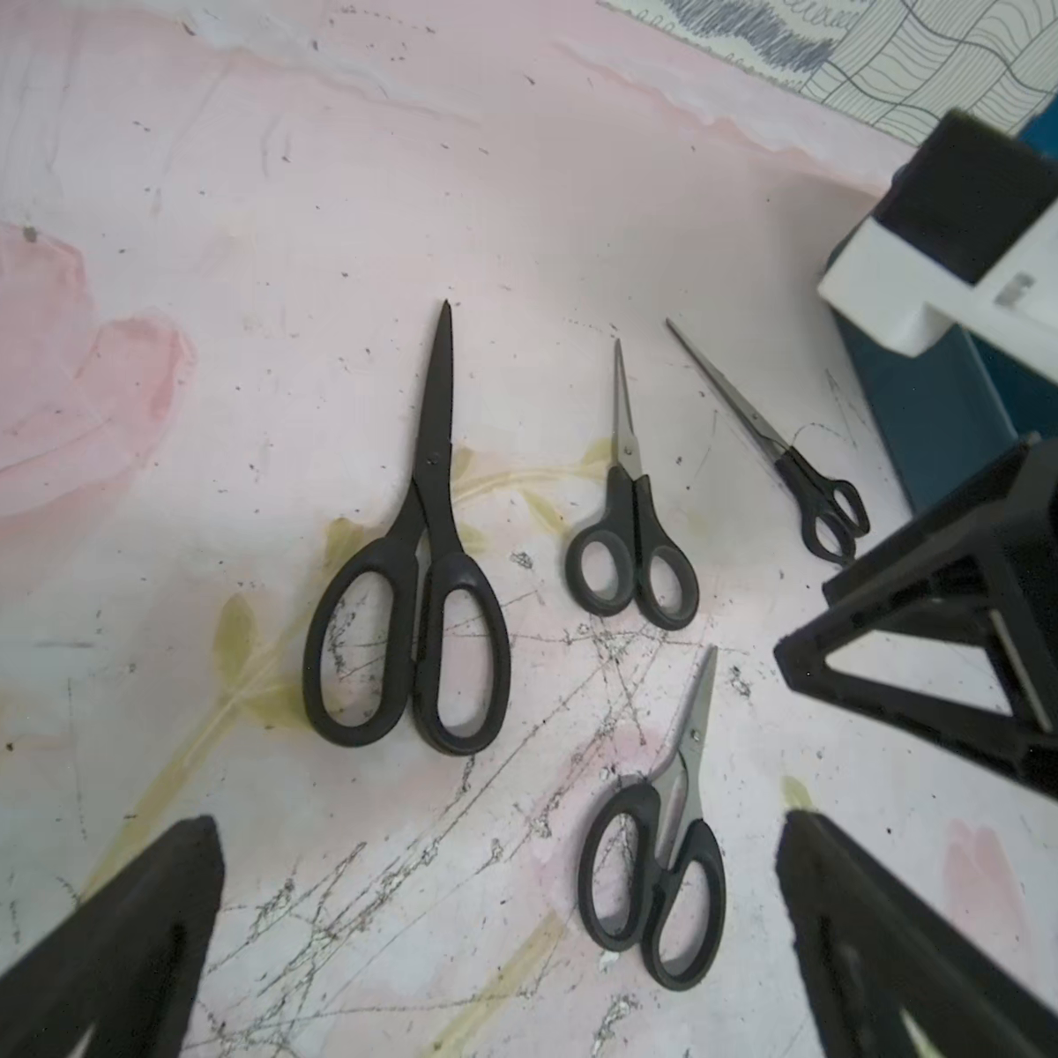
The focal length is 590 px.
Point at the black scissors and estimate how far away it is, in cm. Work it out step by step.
Pixel: (390, 556)
Edges: (402, 713), (433, 343)
Apparent size = sqrt((433 - 402)^2 + (713 - 343)^2) = 371 px
Physical size ≈ 13.9 cm
Depth = focal length * physical size / apparent size = 590 * 13.9 / 371 = 22.1 cm
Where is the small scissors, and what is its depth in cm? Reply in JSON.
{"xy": [654, 875], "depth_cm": 20.9}
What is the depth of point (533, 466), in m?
0.256
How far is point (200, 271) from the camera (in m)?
0.227
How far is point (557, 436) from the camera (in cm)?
26.7
